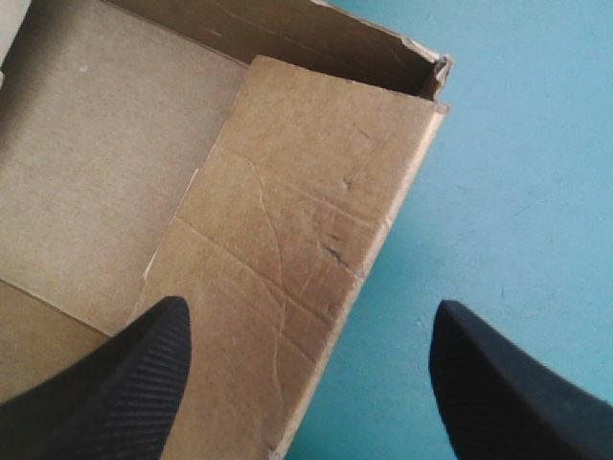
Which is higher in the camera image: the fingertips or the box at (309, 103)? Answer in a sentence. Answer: The box at (309, 103) is higher in the camera image.
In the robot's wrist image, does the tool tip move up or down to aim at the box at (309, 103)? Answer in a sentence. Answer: I'd say up.
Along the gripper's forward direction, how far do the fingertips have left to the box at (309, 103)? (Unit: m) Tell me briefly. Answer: 0.095m or so.
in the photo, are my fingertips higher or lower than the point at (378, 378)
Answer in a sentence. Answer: The fingertips are higher in the photo.
